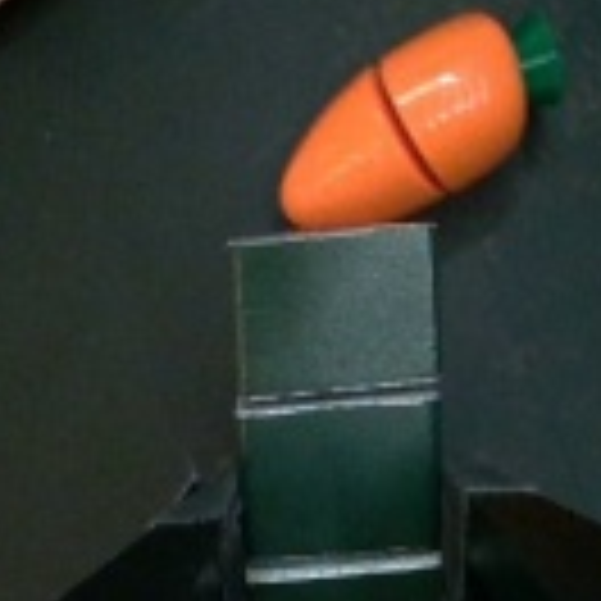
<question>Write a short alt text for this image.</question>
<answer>A shiny orange toy carrot with a green top lies just beyond a dark green jointed panel.</answer>
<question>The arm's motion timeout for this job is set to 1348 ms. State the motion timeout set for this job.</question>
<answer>The motion timeout is set to 1348 ms.</answer>
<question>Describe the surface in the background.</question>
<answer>It is a plain, dark grey surface.</answer>
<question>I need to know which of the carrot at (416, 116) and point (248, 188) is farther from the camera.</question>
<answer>point (248, 188)</answer>
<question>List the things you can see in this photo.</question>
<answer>toy carrot, dark green hinged panels, black gripper parts</answer>
